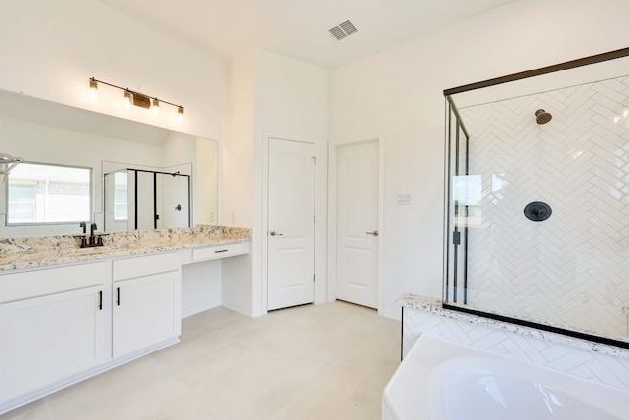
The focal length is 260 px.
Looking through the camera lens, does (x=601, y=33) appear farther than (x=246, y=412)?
Yes

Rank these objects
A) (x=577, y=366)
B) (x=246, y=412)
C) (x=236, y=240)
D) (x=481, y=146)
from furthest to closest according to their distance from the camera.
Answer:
(x=236, y=240) → (x=481, y=146) → (x=246, y=412) → (x=577, y=366)

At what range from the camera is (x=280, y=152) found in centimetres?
308

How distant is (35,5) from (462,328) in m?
3.66

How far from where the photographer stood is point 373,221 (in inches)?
124

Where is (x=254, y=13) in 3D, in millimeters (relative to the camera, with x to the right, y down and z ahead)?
(-552, -1806, 2402)

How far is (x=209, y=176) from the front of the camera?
3125 millimetres

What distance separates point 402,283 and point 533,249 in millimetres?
1199

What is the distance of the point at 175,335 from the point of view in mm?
2246

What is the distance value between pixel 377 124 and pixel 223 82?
195cm

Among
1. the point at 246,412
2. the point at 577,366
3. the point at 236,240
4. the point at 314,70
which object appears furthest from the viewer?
the point at 314,70

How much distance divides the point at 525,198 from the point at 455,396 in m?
1.82

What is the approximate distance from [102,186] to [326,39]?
2.60 meters

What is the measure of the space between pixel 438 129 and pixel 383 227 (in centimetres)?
117

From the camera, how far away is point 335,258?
11.2ft

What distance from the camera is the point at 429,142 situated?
2704mm

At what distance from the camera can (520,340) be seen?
51.4 inches

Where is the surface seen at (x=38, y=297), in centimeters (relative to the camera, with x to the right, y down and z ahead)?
(-168, 53, 158)

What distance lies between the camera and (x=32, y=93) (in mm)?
1951

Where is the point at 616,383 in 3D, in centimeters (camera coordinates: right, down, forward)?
(130, 75, 112)

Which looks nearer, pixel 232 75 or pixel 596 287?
pixel 596 287

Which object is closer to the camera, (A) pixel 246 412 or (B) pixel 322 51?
(A) pixel 246 412

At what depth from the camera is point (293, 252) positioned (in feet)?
10.4
